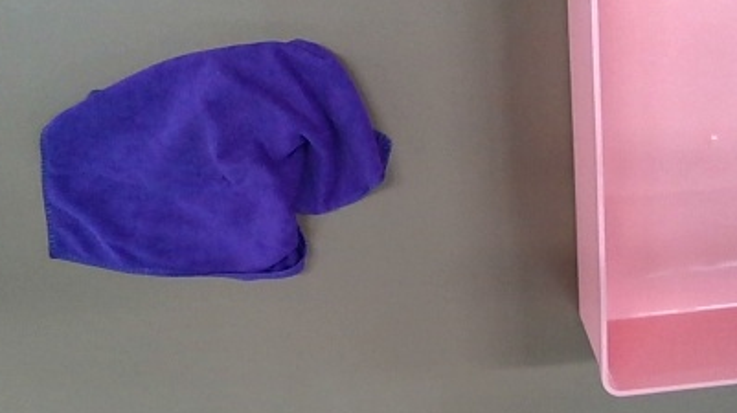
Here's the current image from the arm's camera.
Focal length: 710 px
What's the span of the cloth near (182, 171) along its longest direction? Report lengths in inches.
11.0 in
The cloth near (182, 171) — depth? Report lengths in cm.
57.4 cm
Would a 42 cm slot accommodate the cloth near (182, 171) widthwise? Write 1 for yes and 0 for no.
1
